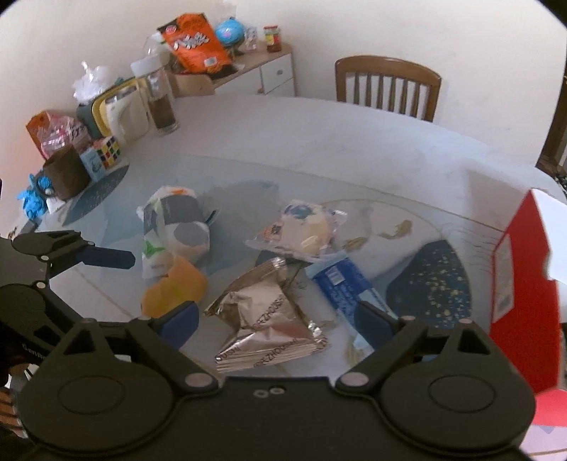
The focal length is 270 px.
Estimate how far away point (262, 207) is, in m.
0.32
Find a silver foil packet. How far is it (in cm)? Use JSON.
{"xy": [272, 330], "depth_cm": 18.8}
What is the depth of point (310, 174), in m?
0.35
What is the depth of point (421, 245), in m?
0.26
